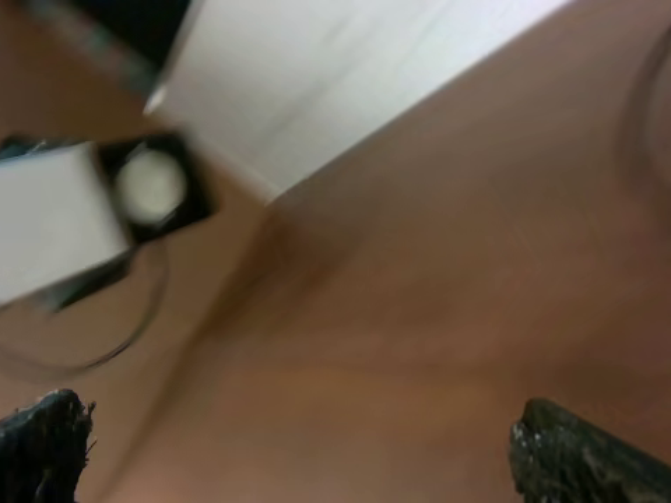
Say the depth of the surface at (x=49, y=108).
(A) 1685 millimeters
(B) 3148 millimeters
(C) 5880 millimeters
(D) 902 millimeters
D
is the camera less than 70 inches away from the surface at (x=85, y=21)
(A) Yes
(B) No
A
